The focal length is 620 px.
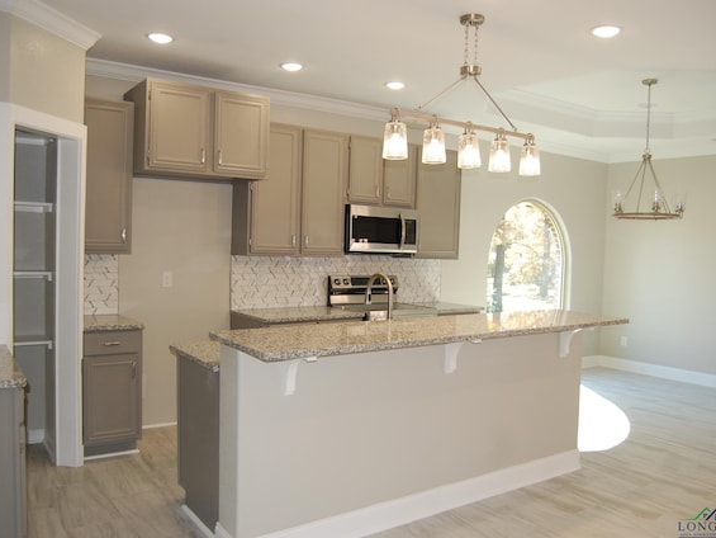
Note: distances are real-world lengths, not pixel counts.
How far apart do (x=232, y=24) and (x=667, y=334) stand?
6047 millimetres

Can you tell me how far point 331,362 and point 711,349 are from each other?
18.5 ft

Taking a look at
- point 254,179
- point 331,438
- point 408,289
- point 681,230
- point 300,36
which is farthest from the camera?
point 681,230

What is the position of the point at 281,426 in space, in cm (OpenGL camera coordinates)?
(-34, -70, -278)

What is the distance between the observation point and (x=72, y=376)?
372cm

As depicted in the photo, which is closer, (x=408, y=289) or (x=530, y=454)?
(x=530, y=454)

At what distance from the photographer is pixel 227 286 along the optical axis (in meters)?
4.91

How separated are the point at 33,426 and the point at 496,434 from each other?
3009 mm

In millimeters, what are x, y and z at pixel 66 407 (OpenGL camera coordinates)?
(-1758, -837, -3740)

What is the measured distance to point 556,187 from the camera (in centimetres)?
723

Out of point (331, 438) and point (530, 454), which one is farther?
point (530, 454)

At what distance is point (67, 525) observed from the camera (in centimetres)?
304

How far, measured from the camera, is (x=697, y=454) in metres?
4.47

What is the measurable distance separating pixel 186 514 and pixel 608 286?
20.4 ft

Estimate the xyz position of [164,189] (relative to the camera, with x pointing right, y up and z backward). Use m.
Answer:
(-1.43, 0.58, -4.57)

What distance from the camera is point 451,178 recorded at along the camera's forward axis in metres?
5.77

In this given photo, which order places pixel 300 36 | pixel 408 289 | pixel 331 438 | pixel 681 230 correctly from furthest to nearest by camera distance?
1. pixel 681 230
2. pixel 408 289
3. pixel 300 36
4. pixel 331 438

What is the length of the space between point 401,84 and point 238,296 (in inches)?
81.1

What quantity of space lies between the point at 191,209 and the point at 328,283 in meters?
1.32

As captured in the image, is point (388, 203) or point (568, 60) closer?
point (568, 60)

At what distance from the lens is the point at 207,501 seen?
2.98 meters

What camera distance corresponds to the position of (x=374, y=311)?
5.04m

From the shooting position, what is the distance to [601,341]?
309 inches
